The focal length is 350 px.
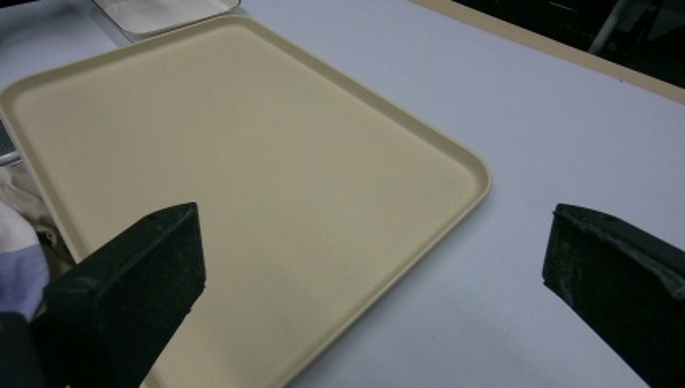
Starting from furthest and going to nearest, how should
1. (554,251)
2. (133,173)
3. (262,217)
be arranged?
1. (133,173)
2. (262,217)
3. (554,251)

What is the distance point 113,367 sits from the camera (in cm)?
6.0

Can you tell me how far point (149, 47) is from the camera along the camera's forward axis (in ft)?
1.284

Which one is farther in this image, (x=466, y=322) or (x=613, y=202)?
(x=613, y=202)

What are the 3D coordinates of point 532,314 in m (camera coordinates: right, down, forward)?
(0.115, 0.073, 0.212)

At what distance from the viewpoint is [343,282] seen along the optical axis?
0.219 metres

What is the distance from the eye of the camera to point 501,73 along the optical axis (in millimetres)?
390

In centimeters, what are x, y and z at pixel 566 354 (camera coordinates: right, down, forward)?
(12.7, 9.1, 19.7)

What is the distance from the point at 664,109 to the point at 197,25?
1.688 feet

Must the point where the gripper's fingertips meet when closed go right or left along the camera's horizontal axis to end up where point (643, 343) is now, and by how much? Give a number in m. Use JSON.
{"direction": "right", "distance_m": 0.049}

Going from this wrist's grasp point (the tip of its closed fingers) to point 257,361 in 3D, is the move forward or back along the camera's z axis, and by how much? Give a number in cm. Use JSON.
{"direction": "forward", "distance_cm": 7.4}

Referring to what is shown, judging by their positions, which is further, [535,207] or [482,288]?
[535,207]

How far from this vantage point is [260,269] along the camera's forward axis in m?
0.224

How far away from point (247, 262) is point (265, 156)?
10.1 centimetres

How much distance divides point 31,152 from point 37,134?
0.087 feet

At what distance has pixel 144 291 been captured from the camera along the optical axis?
0.221 ft

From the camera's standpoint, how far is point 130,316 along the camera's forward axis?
6.4 cm

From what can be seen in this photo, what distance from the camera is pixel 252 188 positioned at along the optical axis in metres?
0.270

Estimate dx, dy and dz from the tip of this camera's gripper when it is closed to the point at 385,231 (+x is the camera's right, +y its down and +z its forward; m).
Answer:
(0.021, 0.020, 0.133)

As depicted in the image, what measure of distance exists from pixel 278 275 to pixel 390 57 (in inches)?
11.63

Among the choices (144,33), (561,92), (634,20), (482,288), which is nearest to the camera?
(482,288)

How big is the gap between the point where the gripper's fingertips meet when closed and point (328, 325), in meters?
0.114

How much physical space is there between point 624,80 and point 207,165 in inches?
17.65

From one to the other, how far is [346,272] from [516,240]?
0.407ft

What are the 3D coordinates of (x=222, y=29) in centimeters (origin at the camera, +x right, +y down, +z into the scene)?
(-14.8, -20.2, 43.1)

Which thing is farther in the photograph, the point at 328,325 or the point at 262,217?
the point at 262,217

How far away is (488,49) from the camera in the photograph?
0.424 metres
